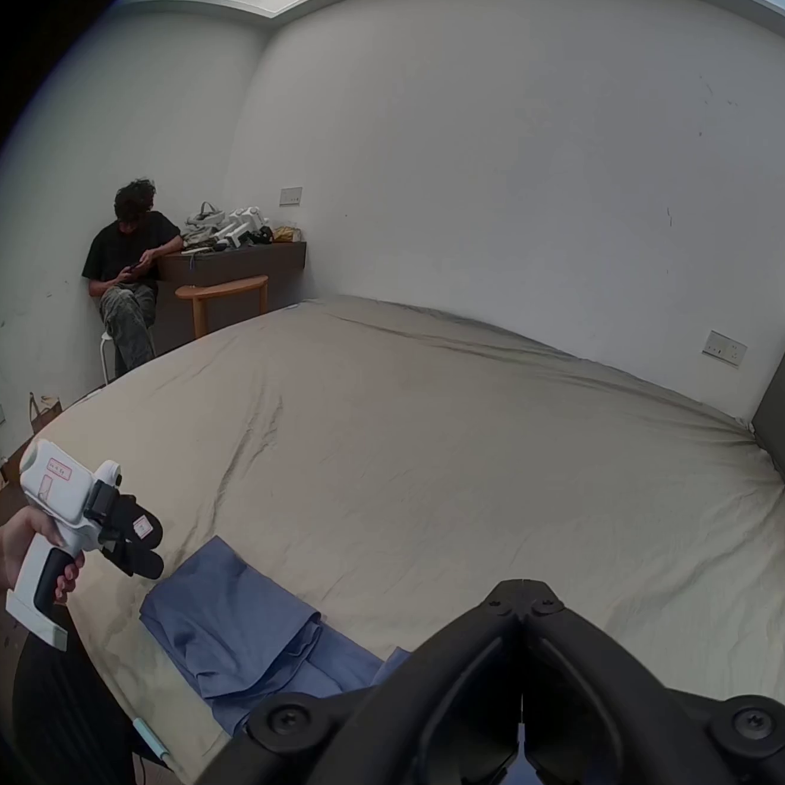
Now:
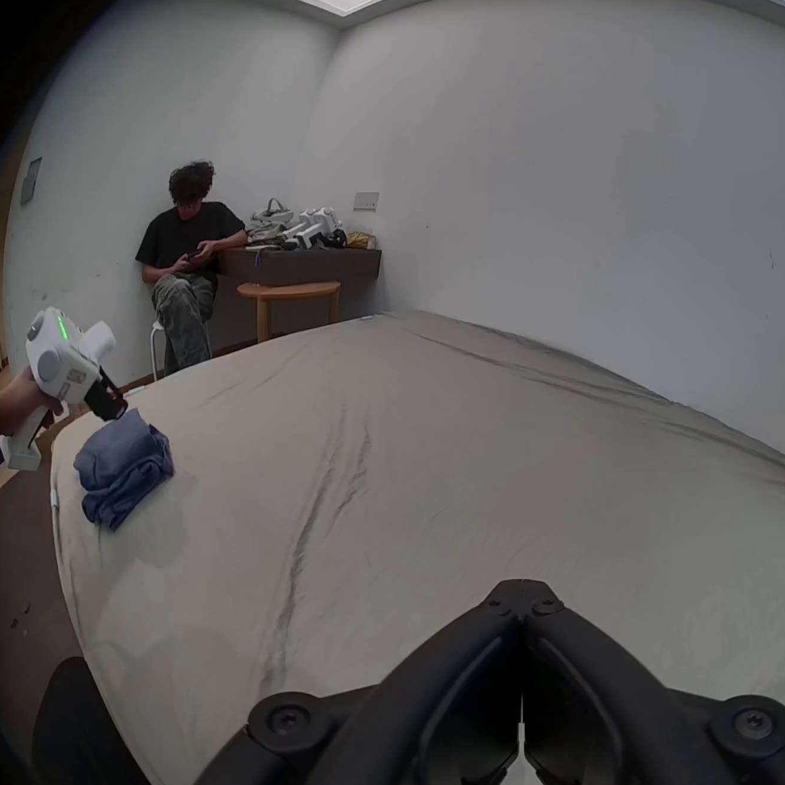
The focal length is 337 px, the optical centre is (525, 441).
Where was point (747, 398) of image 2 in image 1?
[654, 350]
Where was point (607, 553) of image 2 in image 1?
[472, 479]
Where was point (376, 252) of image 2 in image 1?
[301, 244]
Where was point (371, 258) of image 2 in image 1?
[296, 251]
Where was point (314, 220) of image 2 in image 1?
[242, 220]
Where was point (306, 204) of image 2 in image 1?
[235, 205]
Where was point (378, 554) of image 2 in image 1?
[279, 487]
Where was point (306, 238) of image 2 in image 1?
[235, 238]
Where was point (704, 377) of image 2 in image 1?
[609, 332]
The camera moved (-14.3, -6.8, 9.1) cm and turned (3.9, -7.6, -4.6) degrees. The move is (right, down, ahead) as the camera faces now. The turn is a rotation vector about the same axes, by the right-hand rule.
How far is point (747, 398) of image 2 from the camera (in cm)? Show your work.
Match in image 1: (654, 350)
Lens distortion: too large to triangulate
Depth by eye ≈ 107.6 cm
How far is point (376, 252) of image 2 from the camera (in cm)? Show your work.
Match in image 1: (301, 244)
Lens distortion: too large to triangulate
Depth by eye ≈ 135.1 cm
